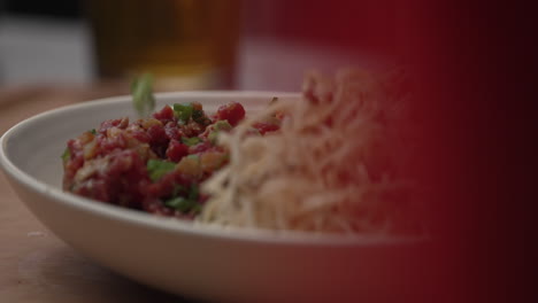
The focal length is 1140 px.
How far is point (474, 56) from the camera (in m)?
0.473
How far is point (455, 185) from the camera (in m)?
0.422
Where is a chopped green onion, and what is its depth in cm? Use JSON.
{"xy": [143, 94], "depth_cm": 59.1}
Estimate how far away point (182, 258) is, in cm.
40.2
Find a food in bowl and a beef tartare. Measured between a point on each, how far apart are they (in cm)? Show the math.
Food in bowl: at (260, 161), depth ≈ 43.2 cm
Beef tartare: at (154, 157), depth ≈ 49.1 cm
Gap across the image ≈ 4.6 cm
Depth gap = 49.1 - 43.2 = 5.9 cm
Total distance = √(gap across the image² + depth gap²) = √(4.6² + 5.9²) = 7.5 cm
